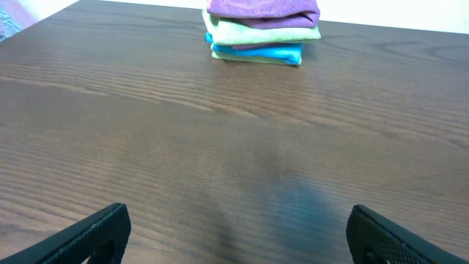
Quick check: fingertips to the cloth at [230, 32], along the approach axis, how far? No need to be exact. -> 30 cm
How far should you strafe to line up with the cloth at [230, 32]? No need to be exact. -> Left: 1 cm
Should the gripper go up or down in the onboard camera view so it's aimed squarely at the cloth at [230, 32]? -> Up
